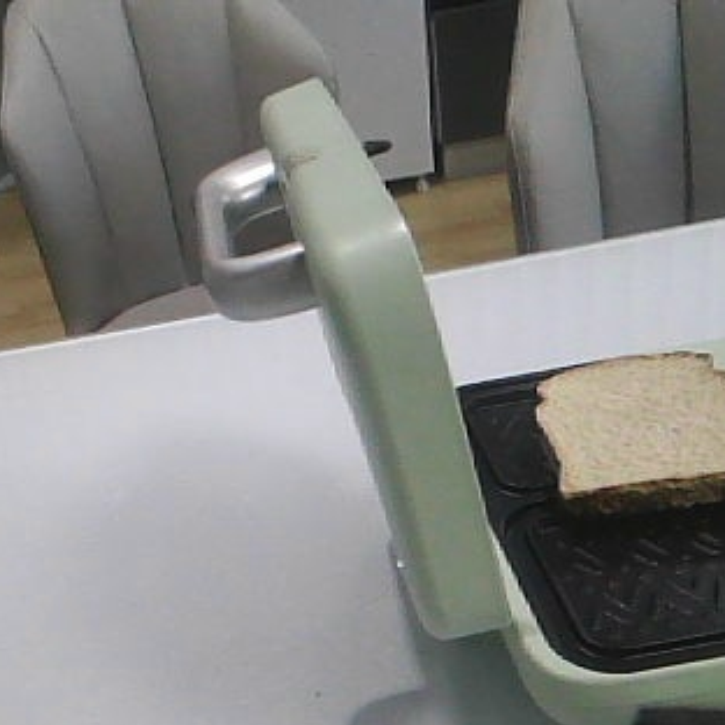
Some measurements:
Query: If this photo were rotated 180 degrees, which would then sit nearer the bottom edge, the lid near 345,214 or the slice near 644,431?
Result: the lid
Query: Sweeping your eyes across the image from left to right, which do you reach first, the lid near 345,214 or the slice near 644,431?
Result: the lid
Query: Tracing a straight line with your finger from the slice near 644,431 toward the lid near 345,214, do you move right or left?
Result: left
